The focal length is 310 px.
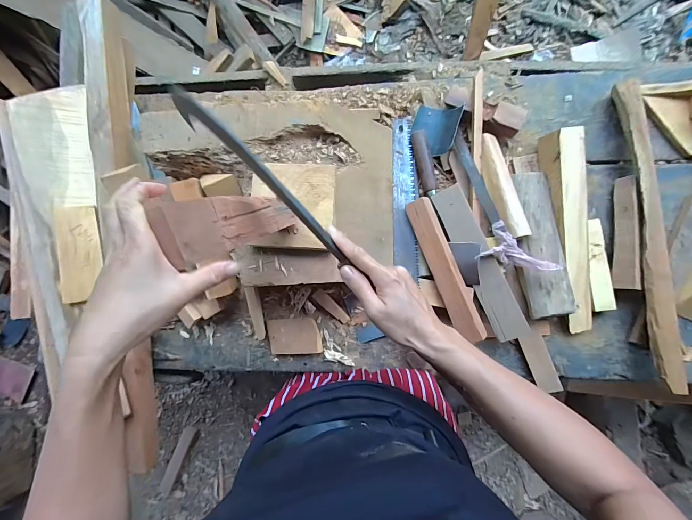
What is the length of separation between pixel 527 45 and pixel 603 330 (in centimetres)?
115.4

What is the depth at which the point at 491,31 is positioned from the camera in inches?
48.85

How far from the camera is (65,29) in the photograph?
65.3 cm

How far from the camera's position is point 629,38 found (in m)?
1.14

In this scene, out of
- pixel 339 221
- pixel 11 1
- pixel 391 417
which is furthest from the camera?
pixel 11 1

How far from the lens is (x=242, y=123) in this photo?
55.2cm

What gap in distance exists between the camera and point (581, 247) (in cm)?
60.7

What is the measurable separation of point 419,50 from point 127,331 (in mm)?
1419

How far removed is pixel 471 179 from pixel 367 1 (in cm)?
111.0

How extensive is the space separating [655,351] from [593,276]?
17.1cm

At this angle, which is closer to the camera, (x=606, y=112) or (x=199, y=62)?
(x=606, y=112)

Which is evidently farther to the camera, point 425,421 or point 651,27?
point 651,27

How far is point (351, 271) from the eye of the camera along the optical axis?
0.35m

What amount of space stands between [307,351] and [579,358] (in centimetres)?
56.4

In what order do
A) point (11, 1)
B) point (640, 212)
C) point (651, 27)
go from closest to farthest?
point (640, 212) → point (11, 1) → point (651, 27)

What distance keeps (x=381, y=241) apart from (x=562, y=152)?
1.253ft

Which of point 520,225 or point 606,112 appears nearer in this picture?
point 520,225

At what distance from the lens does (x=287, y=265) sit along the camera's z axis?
20.87 inches

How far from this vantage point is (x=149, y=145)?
0.55 metres

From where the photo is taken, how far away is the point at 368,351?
0.68 metres

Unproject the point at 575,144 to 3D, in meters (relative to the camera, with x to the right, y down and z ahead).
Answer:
(0.433, -0.218, 0.591)

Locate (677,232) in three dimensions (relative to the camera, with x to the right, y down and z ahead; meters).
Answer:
(0.669, -0.056, 0.634)

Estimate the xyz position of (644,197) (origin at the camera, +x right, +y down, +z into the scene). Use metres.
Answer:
(0.573, -0.120, 0.602)
